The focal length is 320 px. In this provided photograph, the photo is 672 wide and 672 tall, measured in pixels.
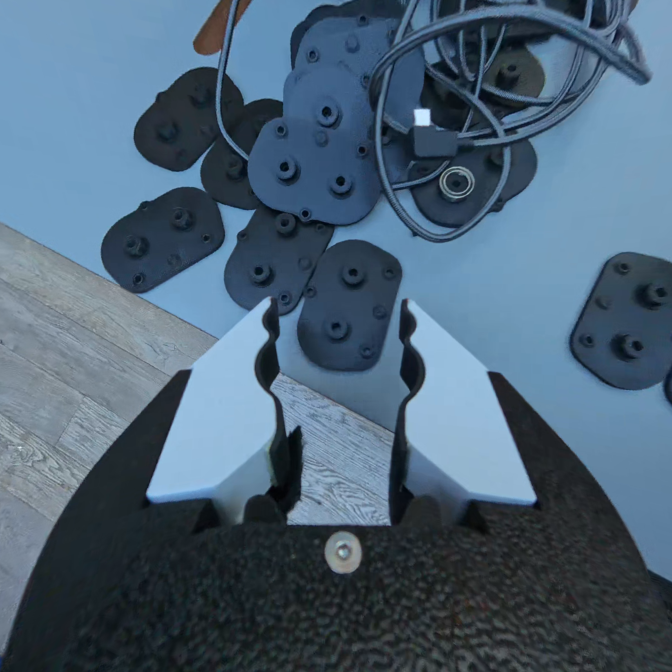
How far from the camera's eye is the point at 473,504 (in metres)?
0.06

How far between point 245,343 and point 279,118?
0.14 metres

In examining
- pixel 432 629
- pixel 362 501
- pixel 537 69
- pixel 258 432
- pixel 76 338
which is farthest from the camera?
pixel 76 338

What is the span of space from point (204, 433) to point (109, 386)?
108.0 cm

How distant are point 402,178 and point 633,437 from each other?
0.577ft

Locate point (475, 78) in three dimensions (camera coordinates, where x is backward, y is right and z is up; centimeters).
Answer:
(-16.5, 7.4, 13.6)

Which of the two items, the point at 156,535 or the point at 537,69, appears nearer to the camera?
the point at 156,535

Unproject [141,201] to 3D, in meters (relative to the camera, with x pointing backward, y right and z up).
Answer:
(-0.188, -0.115, 0.080)

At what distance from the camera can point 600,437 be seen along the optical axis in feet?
0.50

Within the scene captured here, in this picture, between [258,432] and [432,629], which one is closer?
[432,629]

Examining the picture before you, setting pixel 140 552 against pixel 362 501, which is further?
pixel 362 501

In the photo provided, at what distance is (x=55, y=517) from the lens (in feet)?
2.94

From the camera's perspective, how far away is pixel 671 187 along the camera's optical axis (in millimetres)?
168

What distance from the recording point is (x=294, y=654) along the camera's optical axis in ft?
0.13

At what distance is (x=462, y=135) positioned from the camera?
166 millimetres

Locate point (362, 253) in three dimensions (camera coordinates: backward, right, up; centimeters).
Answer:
(-17.1, 1.4, 4.5)

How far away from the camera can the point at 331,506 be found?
33.48 inches

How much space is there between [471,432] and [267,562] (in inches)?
1.98

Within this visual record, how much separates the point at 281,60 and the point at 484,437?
0.794 ft

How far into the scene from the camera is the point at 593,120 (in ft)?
0.58

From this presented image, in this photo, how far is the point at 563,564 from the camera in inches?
2.04

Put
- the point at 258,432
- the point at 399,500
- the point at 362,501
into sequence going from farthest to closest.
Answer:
the point at 362,501 > the point at 399,500 > the point at 258,432

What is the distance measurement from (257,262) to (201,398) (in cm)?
10.3
